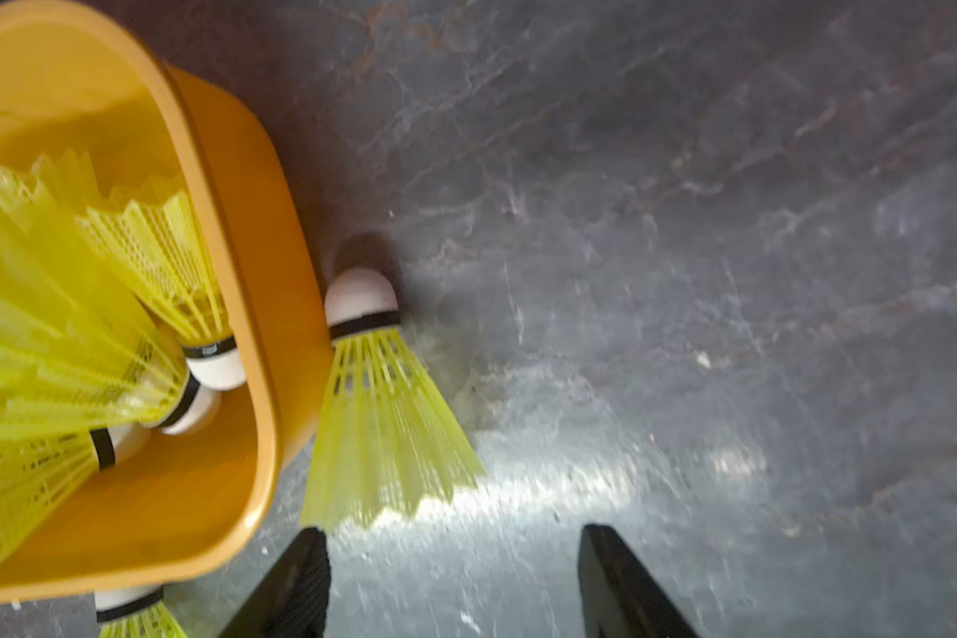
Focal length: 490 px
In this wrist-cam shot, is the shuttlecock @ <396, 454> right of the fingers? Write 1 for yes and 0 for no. 0
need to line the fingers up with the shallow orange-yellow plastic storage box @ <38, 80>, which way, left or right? I'd say left.
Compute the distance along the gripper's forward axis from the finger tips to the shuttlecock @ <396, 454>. 50 millimetres in the pointing direction.
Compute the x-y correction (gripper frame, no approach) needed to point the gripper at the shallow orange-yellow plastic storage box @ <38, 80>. The gripper should go 140 millimetres to the left and 71 millimetres up.
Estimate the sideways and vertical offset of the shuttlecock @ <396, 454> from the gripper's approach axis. The sideways and vertical offset from the gripper's axis to the shuttlecock @ <396, 454> is 18 millimetres to the left and 24 millimetres down.
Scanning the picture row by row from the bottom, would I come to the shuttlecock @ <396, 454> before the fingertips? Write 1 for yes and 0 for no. 0.
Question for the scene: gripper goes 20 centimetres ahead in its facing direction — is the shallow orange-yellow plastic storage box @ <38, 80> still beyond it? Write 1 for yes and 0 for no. 0
